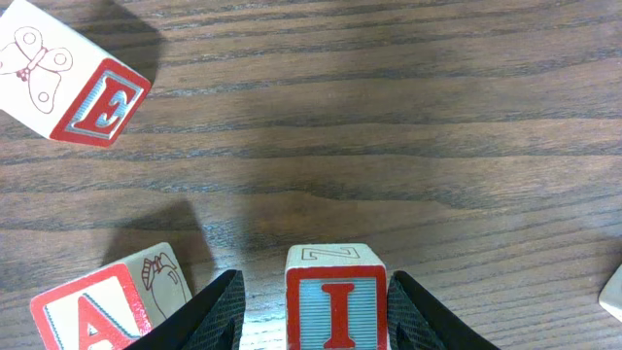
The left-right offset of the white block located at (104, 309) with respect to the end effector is 5.8 cm to the left.
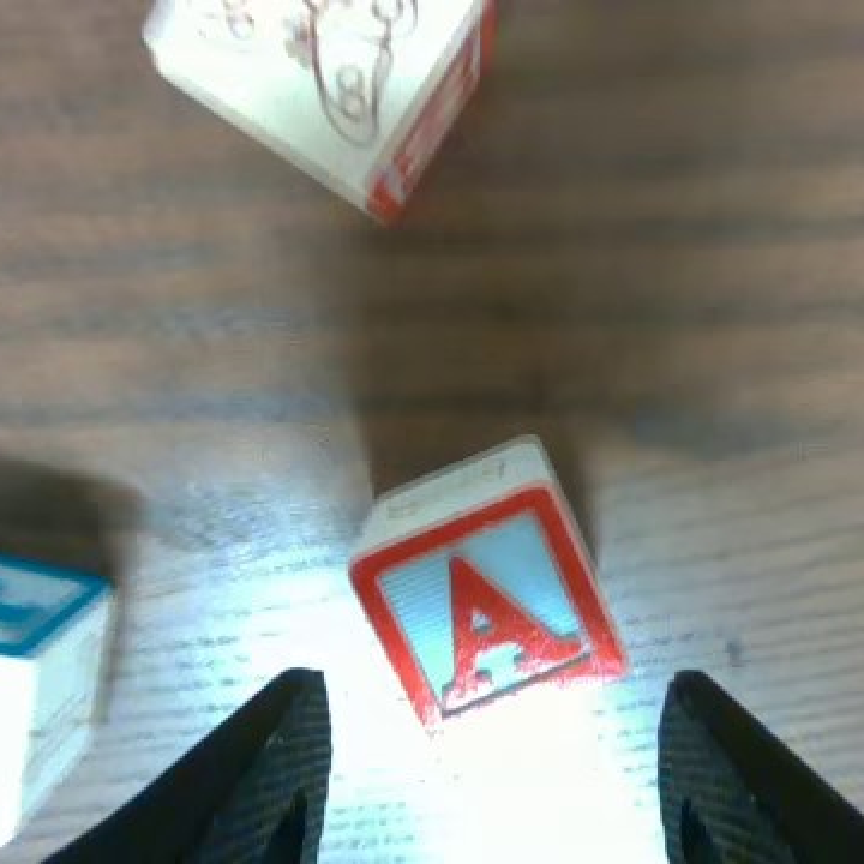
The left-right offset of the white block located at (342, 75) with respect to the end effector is 1.6 cm to the left.
